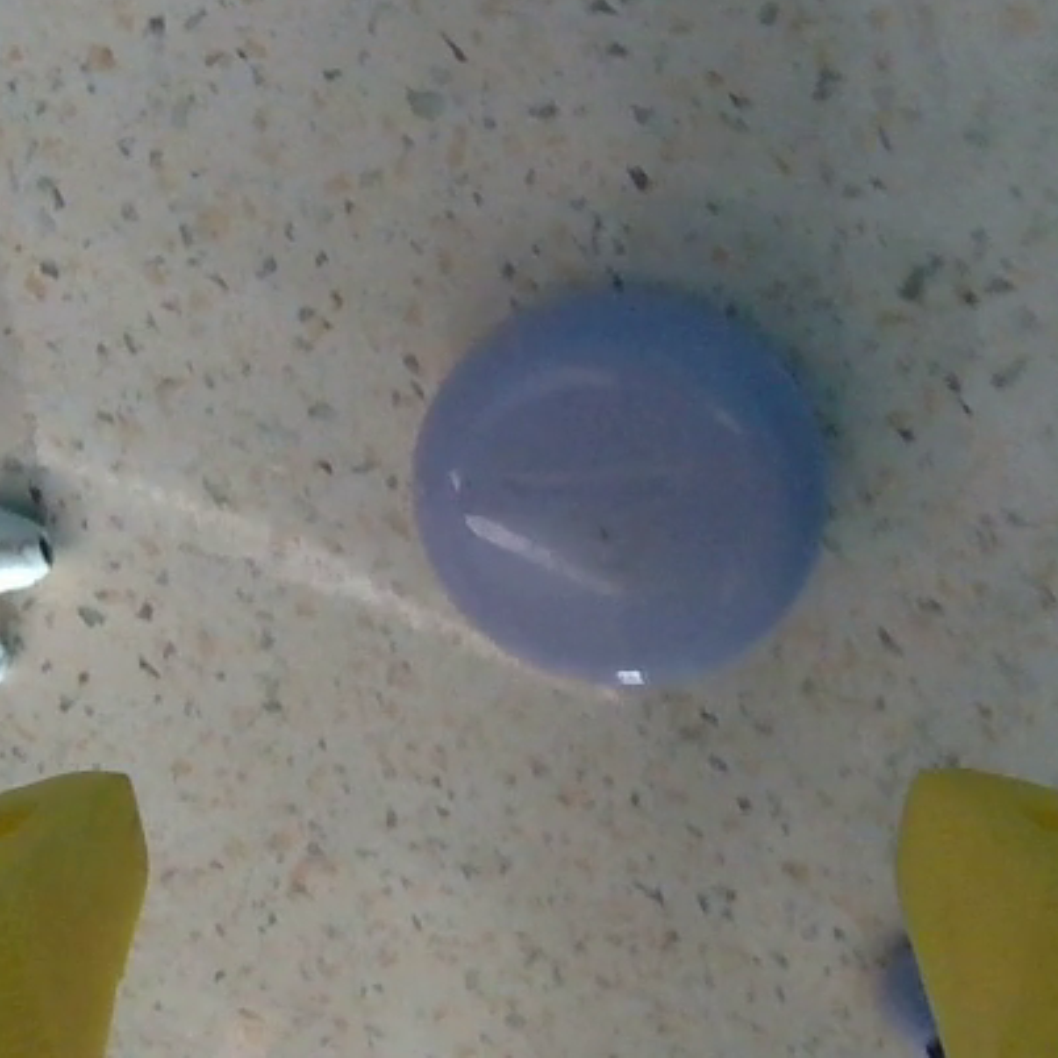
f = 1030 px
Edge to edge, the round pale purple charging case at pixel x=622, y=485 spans 51 mm.
